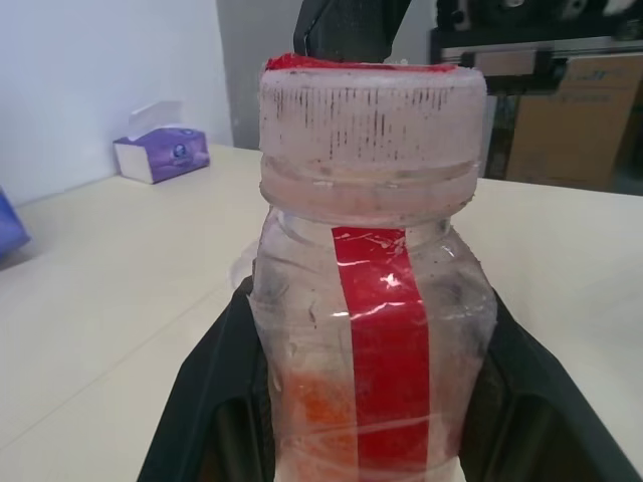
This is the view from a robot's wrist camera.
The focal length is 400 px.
Camera-to-red strip at (387, 332) range? Give it in millimeters.

The range from the camera to the red strip at (387, 332) is 57 mm.

How far is pixel (369, 445) from where the picture was taken? Give it in millimeters.

The estimated depth of pixel (369, 445) from the camera is 64 mm.

please estimate depth for pixel (478, 464)
Give it in millimeters.

Measured from the camera, pixel (478, 464) is 65 mm away.

What's the as-the-crow-flies distance from the red strip at (387, 332) to pixel (473, 338)? Give it in millimeters.

Measured point to point, the red strip at (387, 332) and pixel (473, 338) are 15 mm apart.

From the camera's point of view, is pixel (473, 338) or pixel (67, 403) farther away?

Of pixel (67, 403) and pixel (473, 338), the more distant from the viewpoint is pixel (67, 403).

